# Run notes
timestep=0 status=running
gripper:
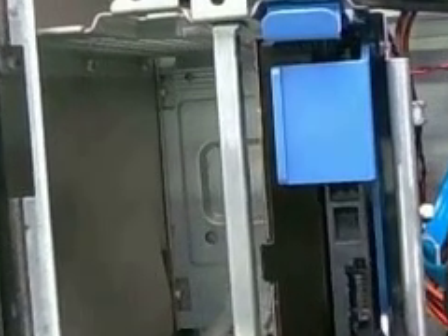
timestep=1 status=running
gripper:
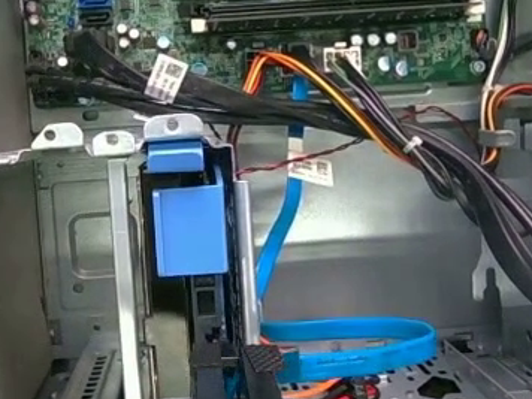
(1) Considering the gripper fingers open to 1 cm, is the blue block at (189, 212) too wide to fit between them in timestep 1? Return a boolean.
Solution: True
